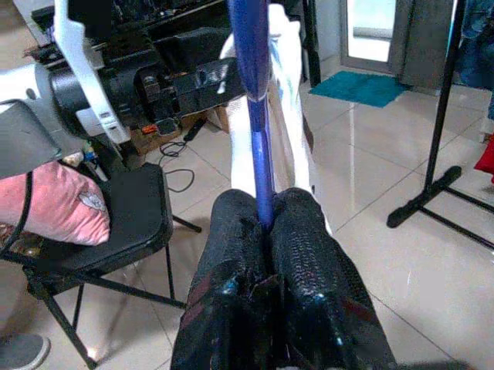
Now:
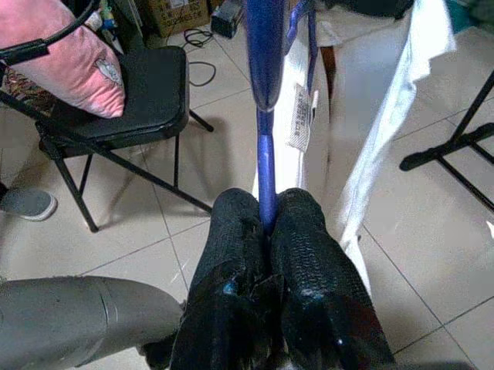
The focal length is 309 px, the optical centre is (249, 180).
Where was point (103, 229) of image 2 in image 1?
[103, 362]
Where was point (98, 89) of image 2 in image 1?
[83, 220]
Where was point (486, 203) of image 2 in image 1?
[481, 242]
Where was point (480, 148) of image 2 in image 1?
[454, 190]
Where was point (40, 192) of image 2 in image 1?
[30, 337]
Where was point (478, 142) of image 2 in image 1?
[450, 186]
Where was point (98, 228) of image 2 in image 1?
[97, 363]
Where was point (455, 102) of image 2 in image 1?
[416, 155]
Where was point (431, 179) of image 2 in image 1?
[421, 231]
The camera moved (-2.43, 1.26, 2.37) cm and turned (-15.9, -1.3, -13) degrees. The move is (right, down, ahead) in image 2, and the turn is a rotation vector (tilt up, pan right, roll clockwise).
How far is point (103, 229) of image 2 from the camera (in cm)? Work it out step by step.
Match in image 1: (103, 362)
Lens distortion: small
Corrected for the turn = (103, 362) rotated by (15.9, 1.3, 13) degrees = (101, 229)
Shift in x = 101 - 103 = -2 px, too small to triangulate
Estimated depth ≈ 107.6 cm
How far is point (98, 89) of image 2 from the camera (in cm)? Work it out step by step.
Match in image 1: (83, 220)
Lens distortion: small
Corrected for the turn = (83, 220) rotated by (15.9, 1.3, 13) degrees = (94, 96)
Shift in y = 96 - 89 = 7 px, too small to triangulate
Estimated depth ≈ 75.4 cm
